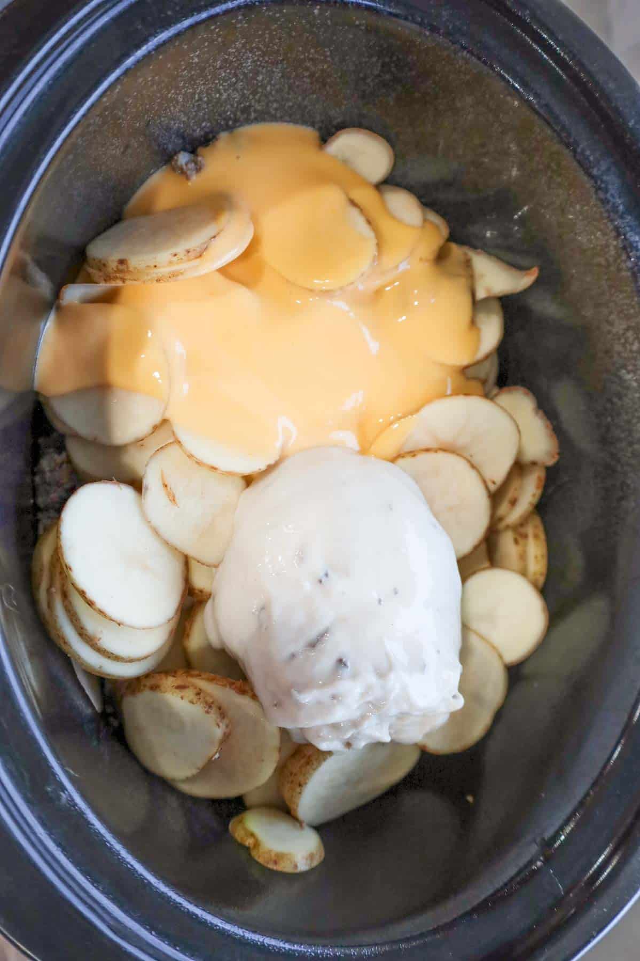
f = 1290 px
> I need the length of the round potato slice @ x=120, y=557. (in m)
0.056 metres
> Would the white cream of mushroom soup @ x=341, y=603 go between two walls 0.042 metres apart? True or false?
false
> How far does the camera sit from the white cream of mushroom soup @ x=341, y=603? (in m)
0.446 metres
